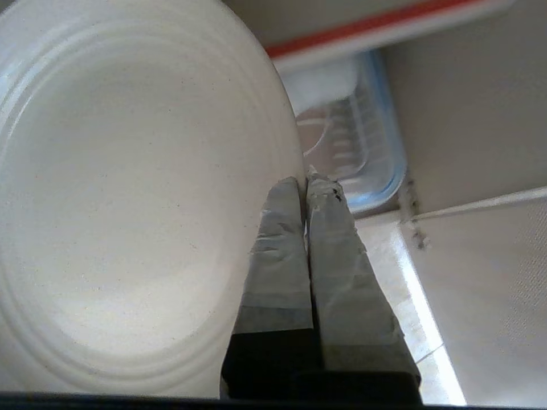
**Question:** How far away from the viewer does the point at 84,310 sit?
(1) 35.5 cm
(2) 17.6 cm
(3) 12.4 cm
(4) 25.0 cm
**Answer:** (2)

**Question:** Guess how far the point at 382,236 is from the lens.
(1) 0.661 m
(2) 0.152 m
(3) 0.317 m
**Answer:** (1)

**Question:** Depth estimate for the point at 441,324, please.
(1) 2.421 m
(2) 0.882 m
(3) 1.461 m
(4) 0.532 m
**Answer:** (4)

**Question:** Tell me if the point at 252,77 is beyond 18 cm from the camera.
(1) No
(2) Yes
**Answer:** (1)

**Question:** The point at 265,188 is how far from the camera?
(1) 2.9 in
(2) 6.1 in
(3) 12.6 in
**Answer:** (2)

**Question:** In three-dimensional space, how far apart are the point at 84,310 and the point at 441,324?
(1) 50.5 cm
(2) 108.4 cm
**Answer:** (1)

